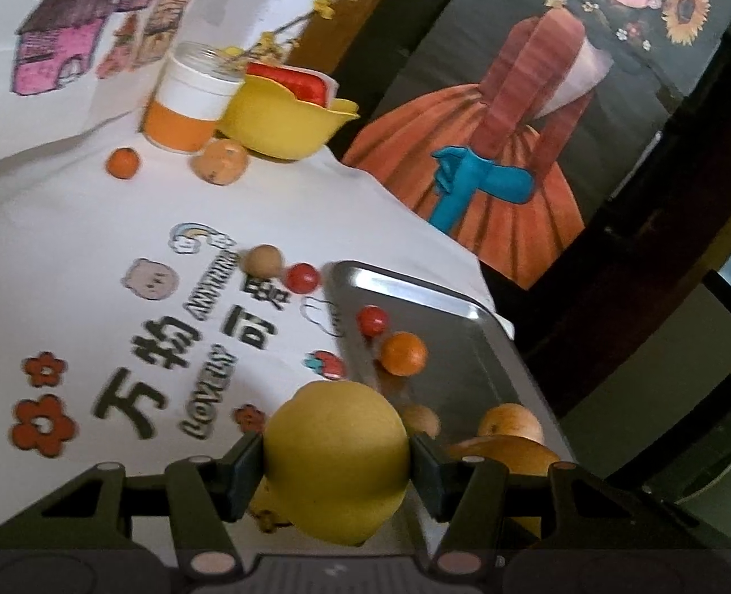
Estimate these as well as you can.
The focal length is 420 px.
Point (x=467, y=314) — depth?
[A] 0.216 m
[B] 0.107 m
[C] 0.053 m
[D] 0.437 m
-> D
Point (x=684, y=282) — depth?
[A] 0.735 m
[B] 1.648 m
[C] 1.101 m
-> A
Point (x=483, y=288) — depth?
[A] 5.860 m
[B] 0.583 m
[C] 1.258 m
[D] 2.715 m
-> B
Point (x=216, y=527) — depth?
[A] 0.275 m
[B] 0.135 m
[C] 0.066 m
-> C
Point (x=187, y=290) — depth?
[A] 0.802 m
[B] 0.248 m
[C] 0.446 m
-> B
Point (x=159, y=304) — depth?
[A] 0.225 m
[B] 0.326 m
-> A
